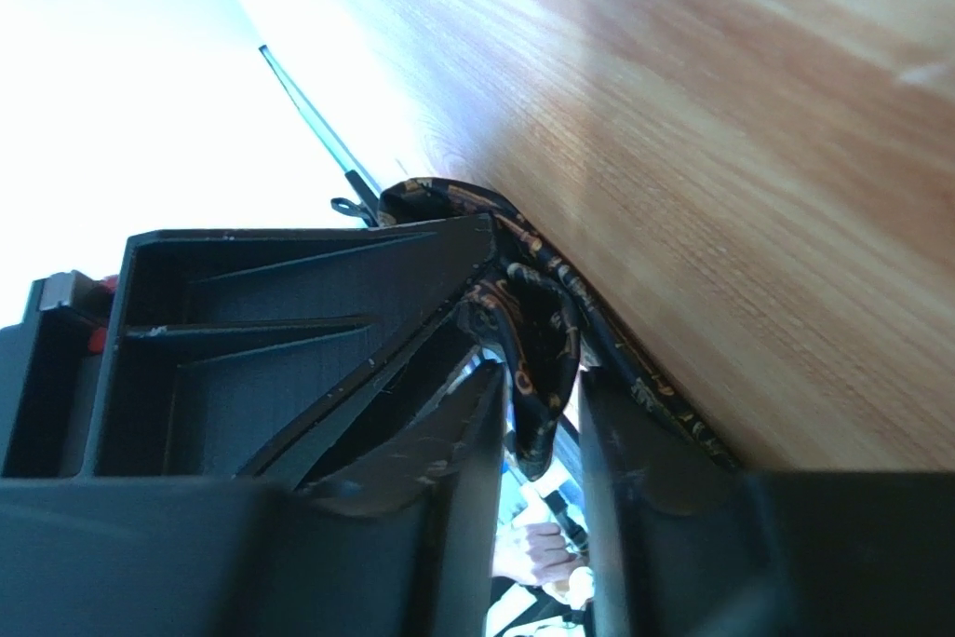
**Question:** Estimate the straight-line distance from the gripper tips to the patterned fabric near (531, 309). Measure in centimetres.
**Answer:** 1.8 centimetres.

